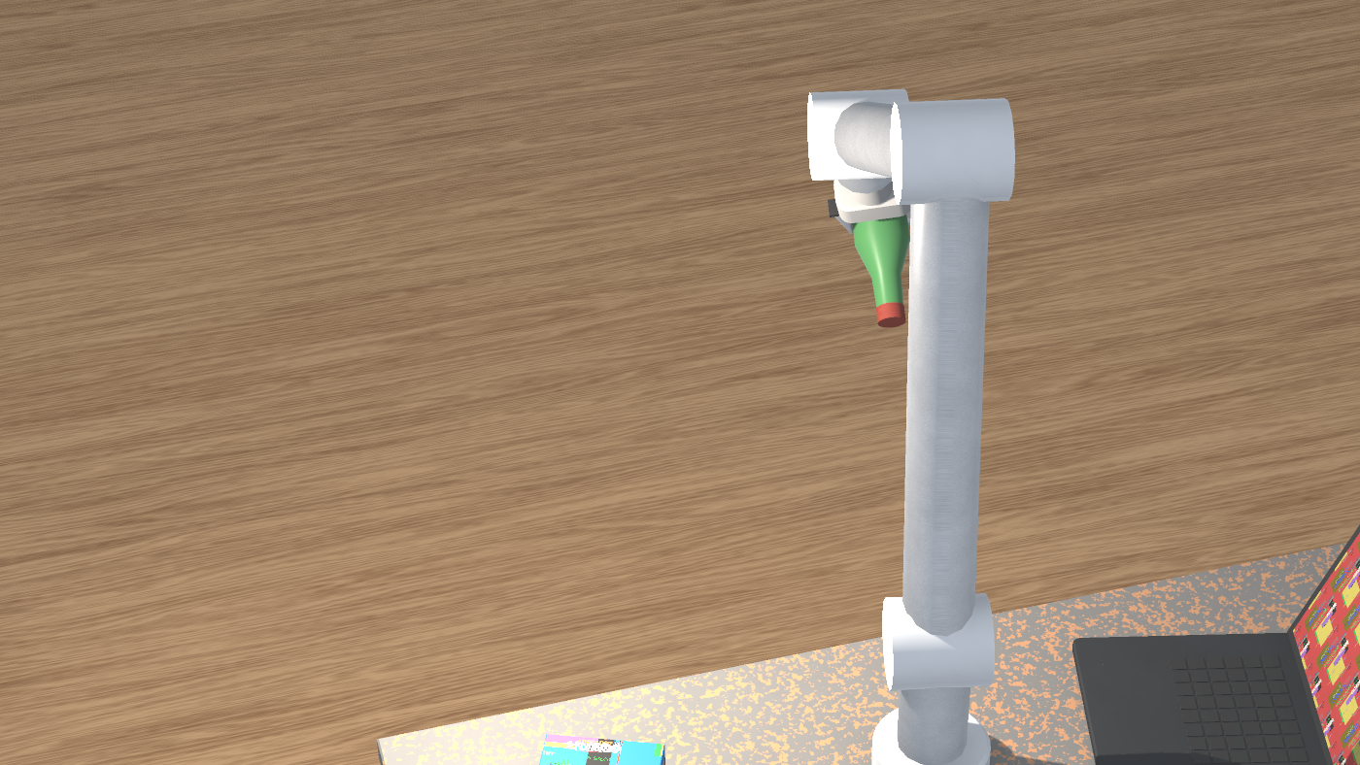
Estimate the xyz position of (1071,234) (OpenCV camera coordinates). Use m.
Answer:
(0.704, -0.266, 4.717)

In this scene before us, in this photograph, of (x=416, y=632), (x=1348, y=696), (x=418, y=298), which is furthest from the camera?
(x=418, y=298)

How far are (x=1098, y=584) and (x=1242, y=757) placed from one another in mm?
1405

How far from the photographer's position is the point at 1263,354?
4424 mm

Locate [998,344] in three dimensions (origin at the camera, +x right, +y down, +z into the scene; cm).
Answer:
(54.0, -6.5, 445.8)

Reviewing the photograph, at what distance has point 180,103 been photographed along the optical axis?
5.12m

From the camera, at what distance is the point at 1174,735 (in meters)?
2.60

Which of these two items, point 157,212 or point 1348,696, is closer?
point 1348,696

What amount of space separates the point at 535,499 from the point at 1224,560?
1.07 meters

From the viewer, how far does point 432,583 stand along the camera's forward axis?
13.104 ft

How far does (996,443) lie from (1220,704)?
163.3cm

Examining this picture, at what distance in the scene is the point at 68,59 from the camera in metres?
5.26

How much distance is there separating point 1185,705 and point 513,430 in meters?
1.85

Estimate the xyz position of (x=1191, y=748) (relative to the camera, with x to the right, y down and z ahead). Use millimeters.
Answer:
(502, 360, 2580)

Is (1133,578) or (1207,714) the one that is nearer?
(1207,714)

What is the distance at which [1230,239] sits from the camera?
469.8 centimetres

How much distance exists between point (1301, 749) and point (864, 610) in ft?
4.58

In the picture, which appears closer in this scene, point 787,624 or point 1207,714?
point 1207,714

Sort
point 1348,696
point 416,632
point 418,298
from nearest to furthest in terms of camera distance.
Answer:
point 1348,696, point 416,632, point 418,298

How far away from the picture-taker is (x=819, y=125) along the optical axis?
2.58m

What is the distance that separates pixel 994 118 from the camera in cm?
221.3

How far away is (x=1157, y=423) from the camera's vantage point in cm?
428.0

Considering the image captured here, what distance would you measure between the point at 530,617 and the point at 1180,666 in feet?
4.78
